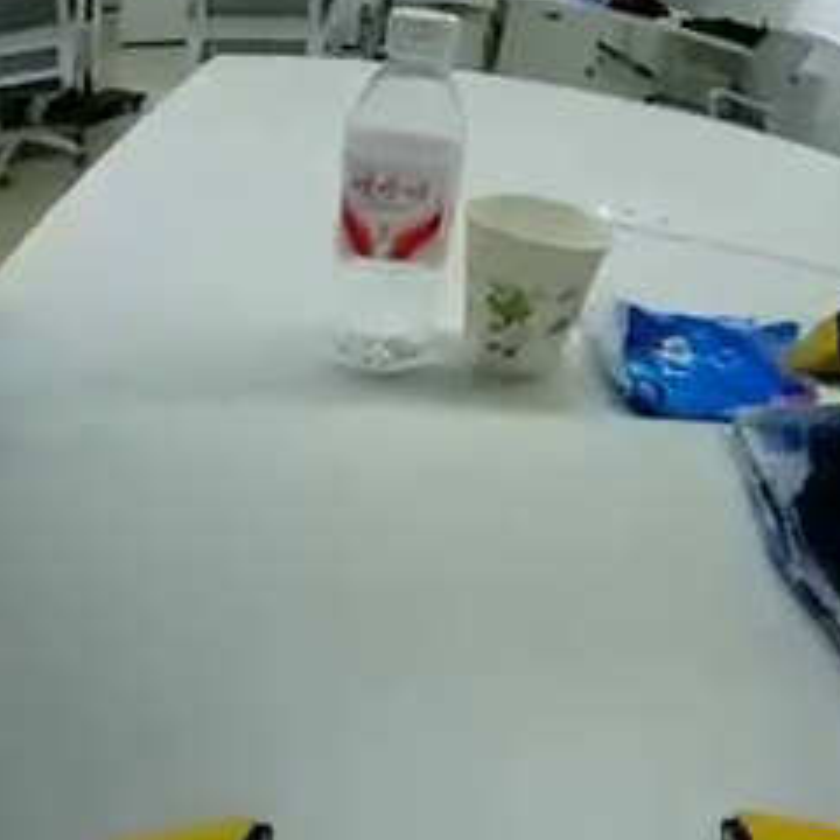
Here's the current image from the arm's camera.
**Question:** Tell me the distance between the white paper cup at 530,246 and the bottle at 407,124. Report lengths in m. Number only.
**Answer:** 0.081

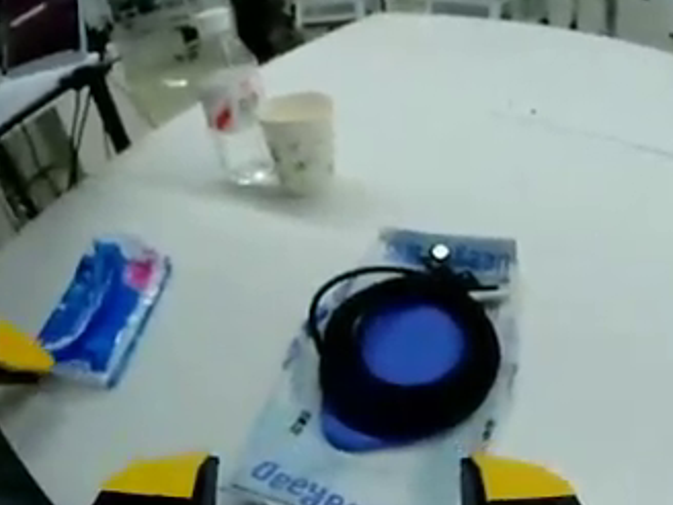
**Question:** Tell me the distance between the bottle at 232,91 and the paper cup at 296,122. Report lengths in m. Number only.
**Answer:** 0.076

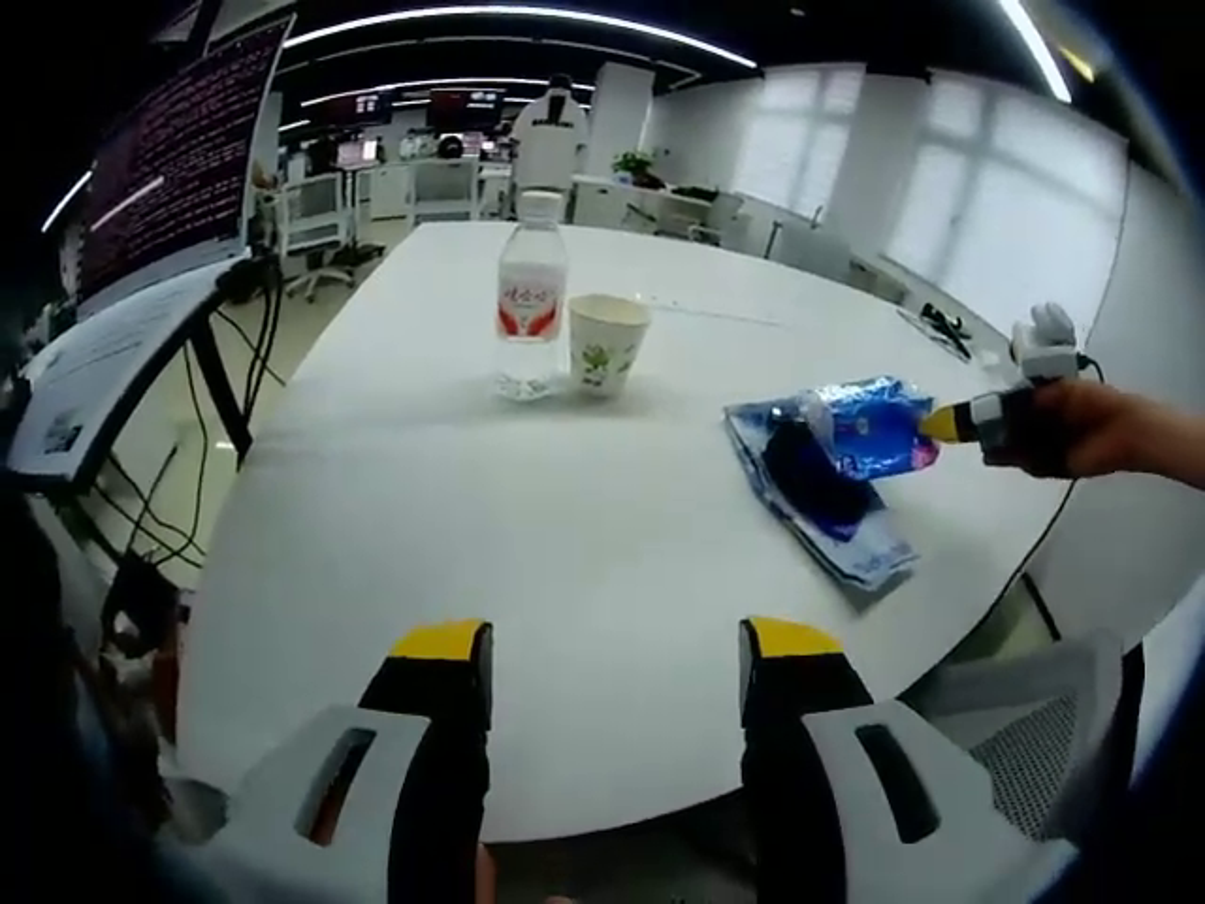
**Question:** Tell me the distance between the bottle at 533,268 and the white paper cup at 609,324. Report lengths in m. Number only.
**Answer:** 0.078

